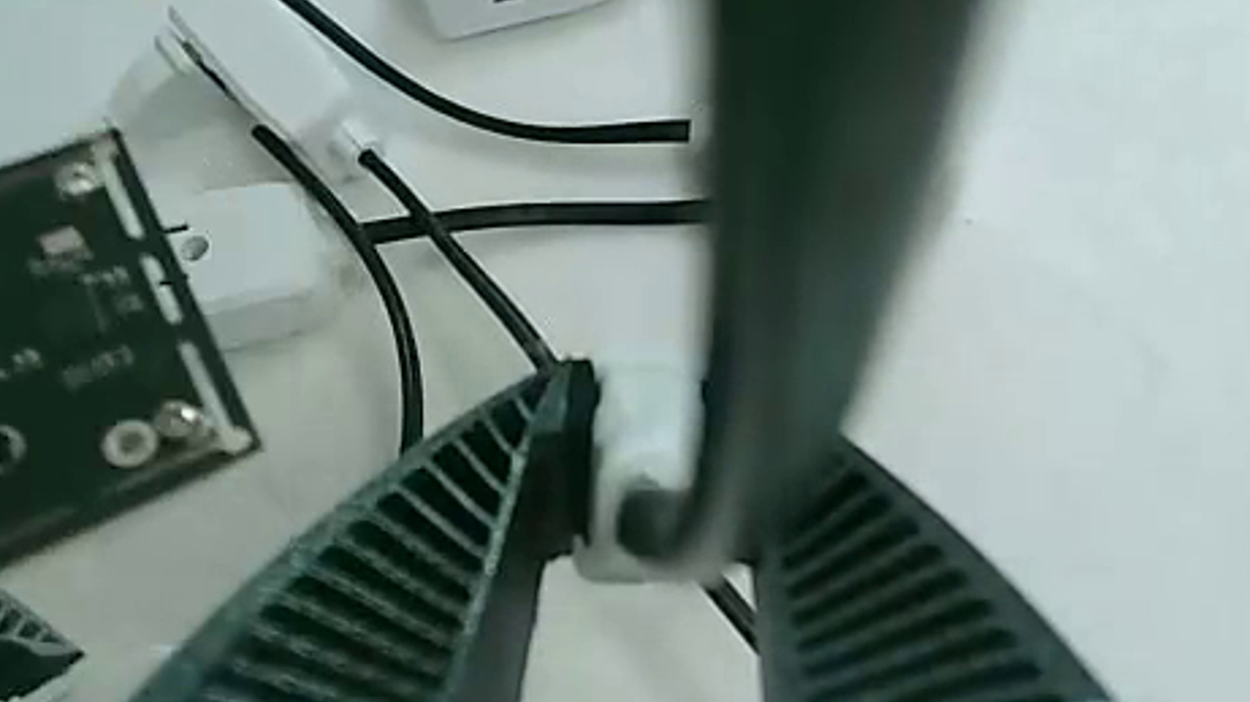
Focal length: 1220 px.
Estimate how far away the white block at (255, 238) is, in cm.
24.9
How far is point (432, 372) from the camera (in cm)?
25.1
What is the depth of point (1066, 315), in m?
0.24
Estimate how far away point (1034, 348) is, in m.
0.24
